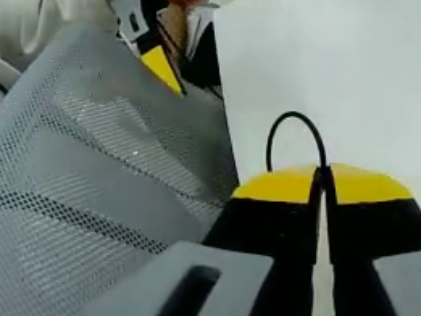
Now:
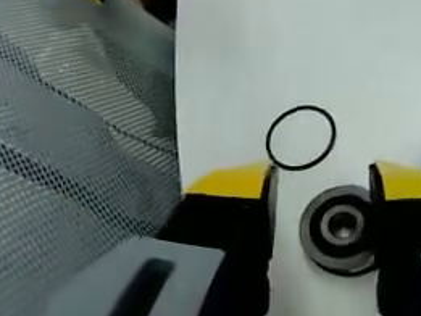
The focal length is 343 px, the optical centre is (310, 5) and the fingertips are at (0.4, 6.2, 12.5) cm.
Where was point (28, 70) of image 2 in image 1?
[103, 147]
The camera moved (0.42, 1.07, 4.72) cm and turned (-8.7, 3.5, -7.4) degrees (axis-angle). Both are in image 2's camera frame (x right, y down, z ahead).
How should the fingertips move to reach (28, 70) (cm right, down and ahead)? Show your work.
Same point in image 1: (103, 147)
Lens distortion: too large to triangulate
Depth ≈ 17.2 cm
Right of the camera ≈ -19.3 cm
Down from the camera ≈ 4.4 cm
Offset = (right, down, depth) - fingertips = (-19.3, 4.4, 17.2) - (0.4, 6.2, 12.5) = (-19.7, -1.8, 4.7) cm
Between the fingers? no
